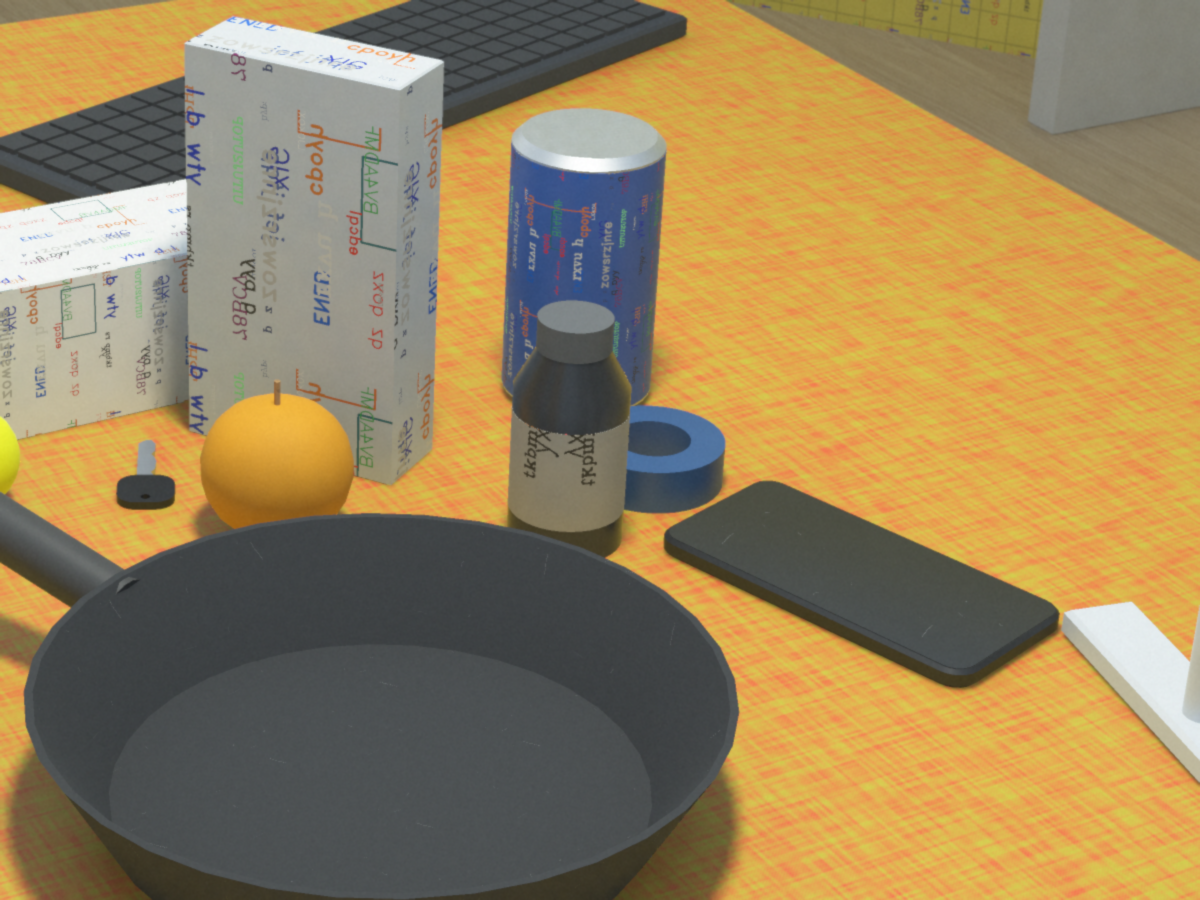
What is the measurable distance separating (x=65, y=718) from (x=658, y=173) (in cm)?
38.0

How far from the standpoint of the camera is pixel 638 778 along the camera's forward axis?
3.308 ft

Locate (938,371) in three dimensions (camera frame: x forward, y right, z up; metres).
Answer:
(1.321, 0.155, 0.036)

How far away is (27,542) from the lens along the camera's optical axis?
1.042 meters

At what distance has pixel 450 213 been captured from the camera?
57.19 inches

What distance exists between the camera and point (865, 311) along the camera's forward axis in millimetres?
1375

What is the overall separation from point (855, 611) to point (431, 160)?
0.247m

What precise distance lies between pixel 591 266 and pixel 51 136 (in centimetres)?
38.1

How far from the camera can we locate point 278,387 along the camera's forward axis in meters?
1.129

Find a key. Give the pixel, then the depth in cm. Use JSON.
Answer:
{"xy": [145, 484], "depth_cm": 117.8}

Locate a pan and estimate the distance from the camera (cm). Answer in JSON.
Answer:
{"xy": [370, 709], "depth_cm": 103.8}

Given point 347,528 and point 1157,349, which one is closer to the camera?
point 347,528

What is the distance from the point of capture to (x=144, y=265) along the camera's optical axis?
3.975 ft

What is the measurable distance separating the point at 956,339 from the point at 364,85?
0.358 m

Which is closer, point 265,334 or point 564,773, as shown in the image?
point 564,773

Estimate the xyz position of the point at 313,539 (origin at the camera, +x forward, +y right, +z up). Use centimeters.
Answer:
(107.5, -10.6, -3.3)

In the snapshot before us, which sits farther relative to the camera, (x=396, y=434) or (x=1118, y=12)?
(x=1118, y=12)

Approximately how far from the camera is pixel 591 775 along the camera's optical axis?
1.008 m

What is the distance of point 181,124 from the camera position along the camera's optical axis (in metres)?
1.494
